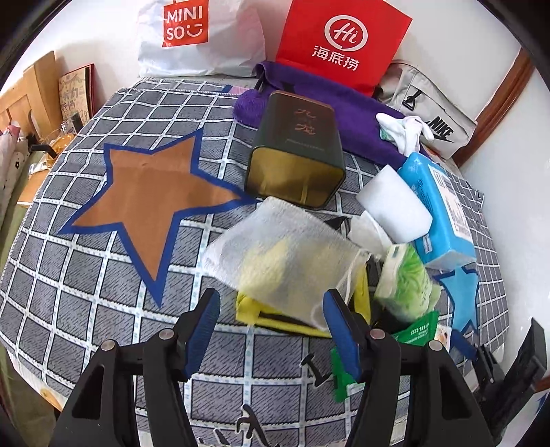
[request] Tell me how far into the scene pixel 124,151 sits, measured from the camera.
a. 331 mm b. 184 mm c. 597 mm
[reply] b.
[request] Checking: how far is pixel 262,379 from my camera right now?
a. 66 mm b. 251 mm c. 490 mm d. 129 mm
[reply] d.
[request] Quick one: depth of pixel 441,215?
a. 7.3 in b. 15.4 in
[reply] a.
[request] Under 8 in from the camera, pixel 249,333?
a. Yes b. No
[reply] a.
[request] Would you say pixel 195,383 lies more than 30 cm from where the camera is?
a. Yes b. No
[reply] b.
